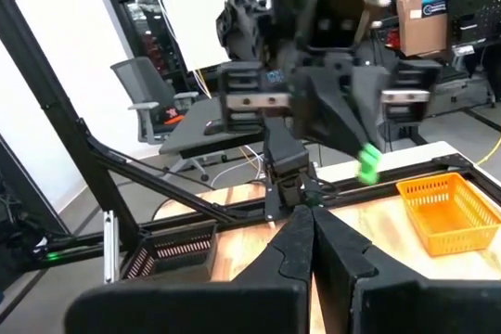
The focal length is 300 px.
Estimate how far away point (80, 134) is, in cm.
53.2
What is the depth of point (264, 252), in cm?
6.9
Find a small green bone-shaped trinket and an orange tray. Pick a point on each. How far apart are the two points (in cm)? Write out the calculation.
Small green bone-shaped trinket: at (369, 156), depth ≈ 17.9 cm
Orange tray: at (456, 221), depth ≈ 52.1 cm
Gap across the image ≈ 26.8 cm
Depth gap = 52.1 - 17.9 = 34.2 cm
Straight-line distance = sqrt(gap across the image^2 + depth gap^2) = sqrt(26.8^2 + 34.2^2) = 43.4 cm
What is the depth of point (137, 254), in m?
0.592
